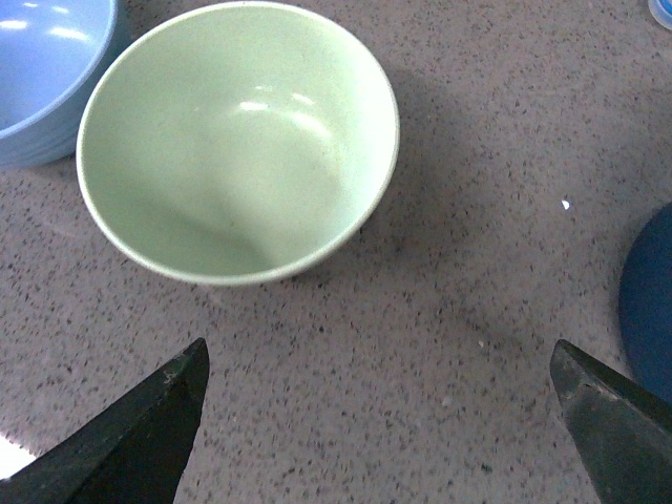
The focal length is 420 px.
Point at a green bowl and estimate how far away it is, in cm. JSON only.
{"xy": [236, 138], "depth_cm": 23.0}
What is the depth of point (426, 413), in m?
0.189
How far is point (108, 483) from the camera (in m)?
0.063
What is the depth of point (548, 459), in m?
0.182
